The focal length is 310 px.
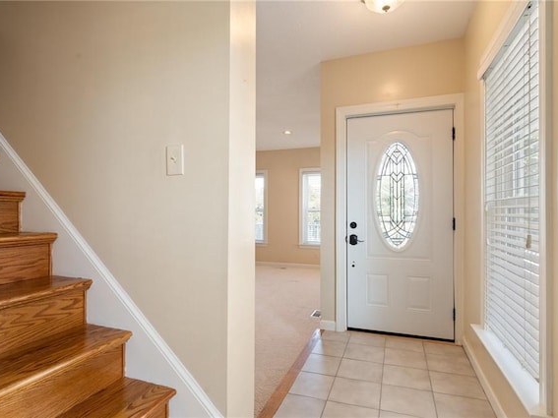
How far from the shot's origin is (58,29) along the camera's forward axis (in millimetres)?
1517

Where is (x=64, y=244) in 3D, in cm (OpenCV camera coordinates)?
(-104, 17, 148)

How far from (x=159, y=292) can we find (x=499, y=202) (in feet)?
6.15

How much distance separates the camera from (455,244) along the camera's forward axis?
8.73 ft

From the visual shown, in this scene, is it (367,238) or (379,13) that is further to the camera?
(367,238)

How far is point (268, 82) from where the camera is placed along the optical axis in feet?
11.4

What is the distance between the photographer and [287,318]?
3412mm

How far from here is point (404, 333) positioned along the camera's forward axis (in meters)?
2.82

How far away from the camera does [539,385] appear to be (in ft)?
3.95

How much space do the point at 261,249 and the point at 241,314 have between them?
18.8 feet

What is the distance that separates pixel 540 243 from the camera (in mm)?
1214

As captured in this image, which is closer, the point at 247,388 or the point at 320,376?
the point at 247,388

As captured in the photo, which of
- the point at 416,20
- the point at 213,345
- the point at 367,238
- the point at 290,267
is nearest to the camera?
the point at 213,345

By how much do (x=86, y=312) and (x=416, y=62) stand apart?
9.96ft

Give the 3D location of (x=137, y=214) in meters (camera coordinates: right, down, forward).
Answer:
(-0.63, 0.03, 1.37)

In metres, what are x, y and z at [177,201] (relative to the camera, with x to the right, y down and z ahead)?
(-0.43, -0.03, 1.30)

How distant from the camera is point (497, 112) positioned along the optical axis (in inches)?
72.2

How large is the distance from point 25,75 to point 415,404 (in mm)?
2788

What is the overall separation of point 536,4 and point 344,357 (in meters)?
2.33

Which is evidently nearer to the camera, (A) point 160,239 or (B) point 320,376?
(A) point 160,239

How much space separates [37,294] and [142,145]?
0.72 metres

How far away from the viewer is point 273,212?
6913 mm

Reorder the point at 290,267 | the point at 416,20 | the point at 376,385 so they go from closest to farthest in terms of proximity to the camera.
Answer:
the point at 376,385 < the point at 416,20 < the point at 290,267
